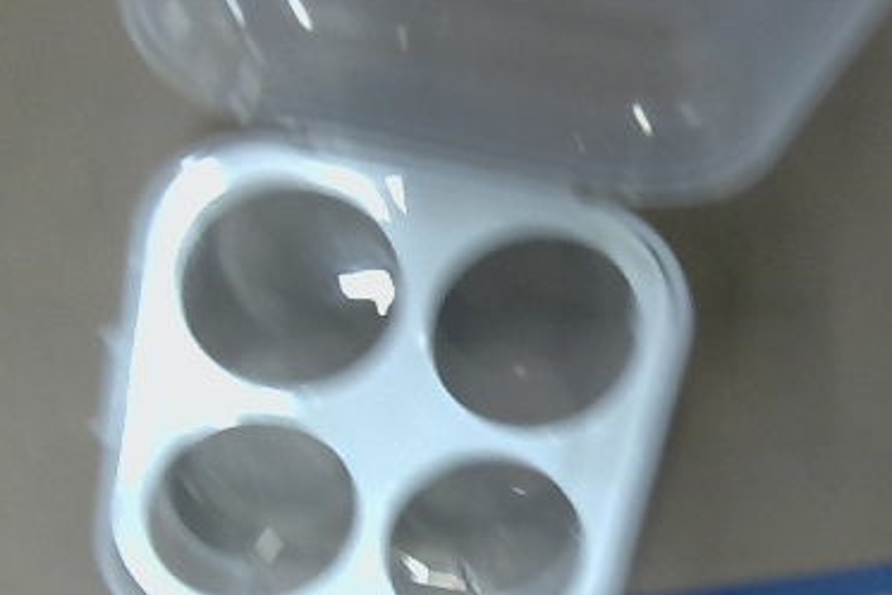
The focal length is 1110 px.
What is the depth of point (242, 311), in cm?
21.9
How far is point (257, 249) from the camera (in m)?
0.22
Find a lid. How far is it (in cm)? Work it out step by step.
Location: (613, 41)
Edge pixels: (137, 44), (854, 44)
Apparent size = 854 - 137 = 717 px
True size ≈ 14.6 cm
Distance from the camera = focal length × true size / apparent size = 1110 × 14.6 / 717 = 22.6 cm
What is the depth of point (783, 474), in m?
0.26
